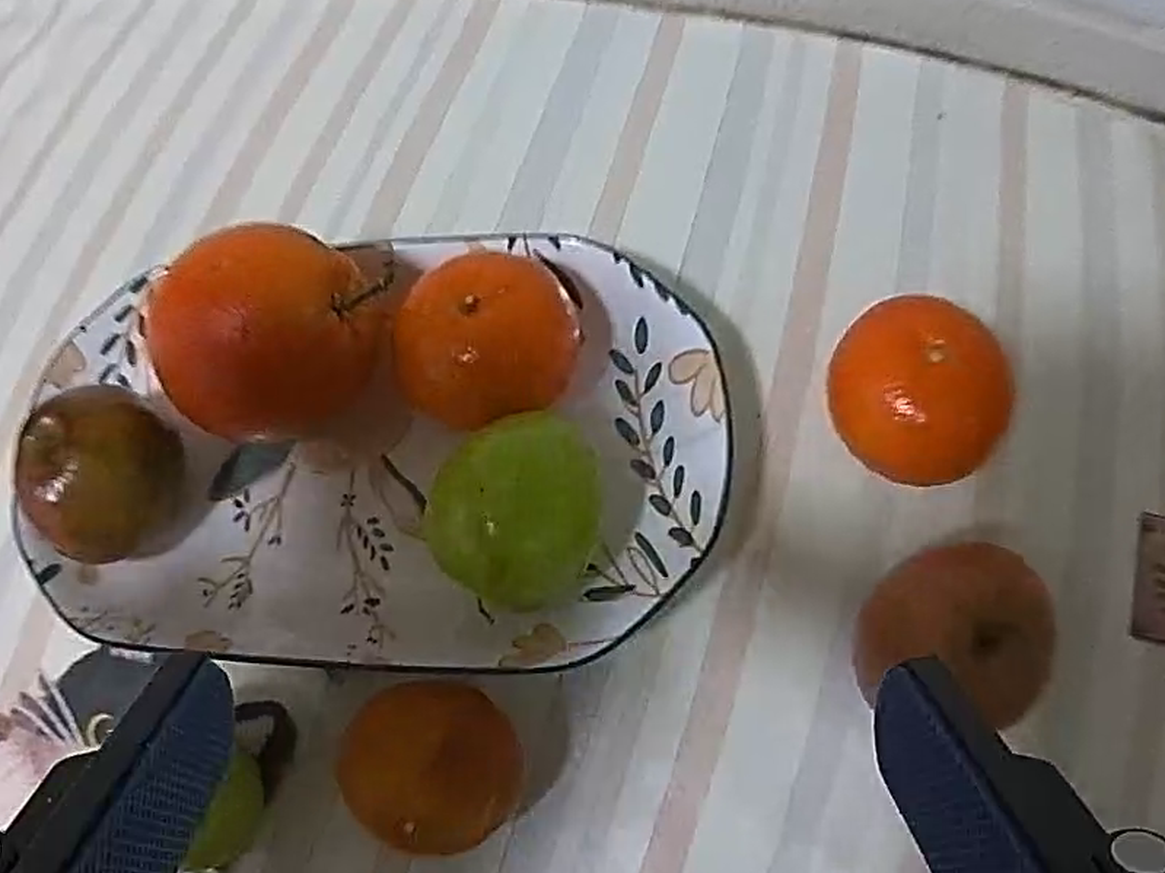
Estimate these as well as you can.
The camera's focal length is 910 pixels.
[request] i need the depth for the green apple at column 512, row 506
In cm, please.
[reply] 26 centimetres
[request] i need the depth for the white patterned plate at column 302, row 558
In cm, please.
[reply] 31 centimetres
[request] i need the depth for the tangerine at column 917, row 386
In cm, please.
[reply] 27 centimetres
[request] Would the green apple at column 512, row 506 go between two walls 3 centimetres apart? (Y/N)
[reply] N
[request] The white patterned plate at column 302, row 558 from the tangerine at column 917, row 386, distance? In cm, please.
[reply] 22 centimetres
